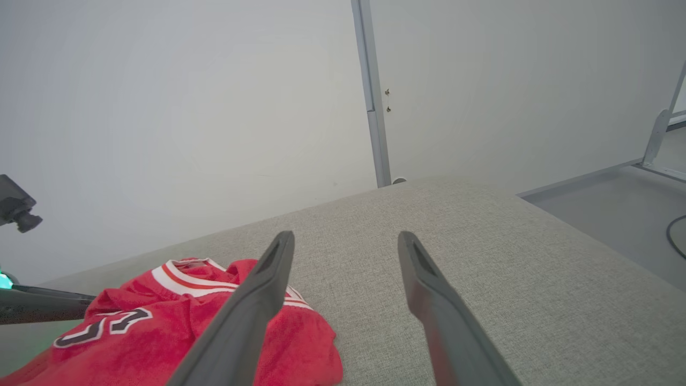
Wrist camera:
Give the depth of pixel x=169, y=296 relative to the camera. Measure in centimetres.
It's about 17.8 centimetres away.
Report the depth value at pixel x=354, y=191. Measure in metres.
The camera is 0.653 metres from pixel x=354, y=191.
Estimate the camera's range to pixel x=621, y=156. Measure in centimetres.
I'd estimate 82.7 centimetres.
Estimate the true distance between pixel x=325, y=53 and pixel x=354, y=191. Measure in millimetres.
Approximately 302 millimetres.
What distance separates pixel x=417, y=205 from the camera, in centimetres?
About 37.3 centimetres.
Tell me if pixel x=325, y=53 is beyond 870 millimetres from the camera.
No
